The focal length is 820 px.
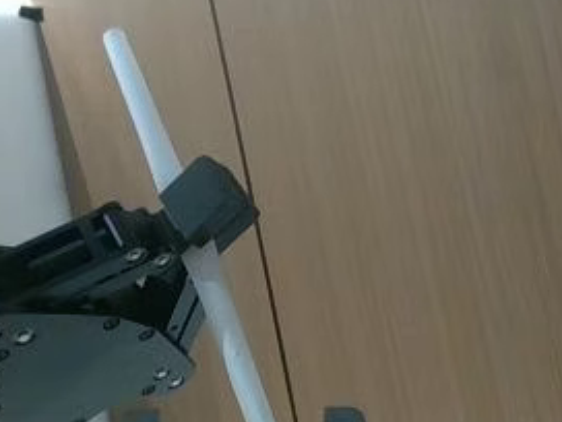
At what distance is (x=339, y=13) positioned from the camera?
1.960ft

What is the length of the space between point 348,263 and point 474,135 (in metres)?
0.15

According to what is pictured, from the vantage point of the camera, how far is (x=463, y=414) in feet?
1.85

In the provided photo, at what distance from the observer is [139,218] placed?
8.54 inches

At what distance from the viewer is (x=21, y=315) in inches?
7.85

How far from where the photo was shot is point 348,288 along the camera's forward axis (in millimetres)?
633

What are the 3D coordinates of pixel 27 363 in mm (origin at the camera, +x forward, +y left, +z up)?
(214, 69, -41)

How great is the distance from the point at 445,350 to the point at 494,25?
216mm

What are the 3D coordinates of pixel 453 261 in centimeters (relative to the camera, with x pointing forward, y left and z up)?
(55.5, -11.3, -3.4)

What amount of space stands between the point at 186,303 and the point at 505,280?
32.6 cm

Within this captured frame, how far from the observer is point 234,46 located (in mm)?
692

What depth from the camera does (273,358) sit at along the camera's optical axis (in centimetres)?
70.5

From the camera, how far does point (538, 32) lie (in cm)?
48.6

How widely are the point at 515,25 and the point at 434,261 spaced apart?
16.1 cm

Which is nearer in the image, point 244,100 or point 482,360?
point 482,360

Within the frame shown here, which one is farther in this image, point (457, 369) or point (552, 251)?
point (457, 369)

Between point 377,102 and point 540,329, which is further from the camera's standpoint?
point 377,102
